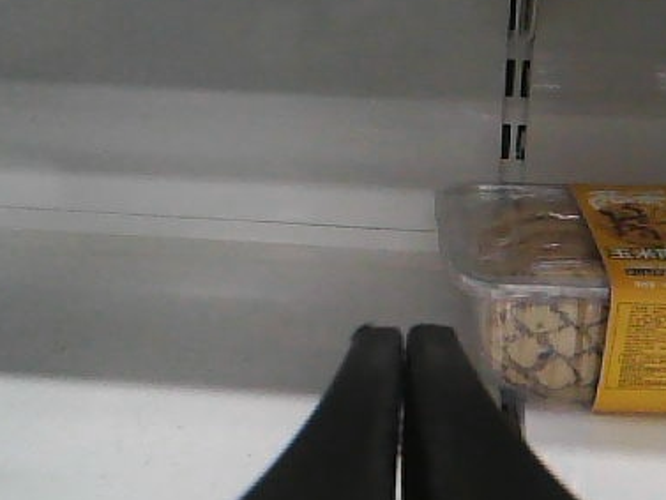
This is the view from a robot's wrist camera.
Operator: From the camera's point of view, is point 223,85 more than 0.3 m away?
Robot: Yes
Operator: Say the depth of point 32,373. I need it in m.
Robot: 0.560
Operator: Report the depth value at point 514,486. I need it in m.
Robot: 0.079
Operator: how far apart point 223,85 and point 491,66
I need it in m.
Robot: 0.205
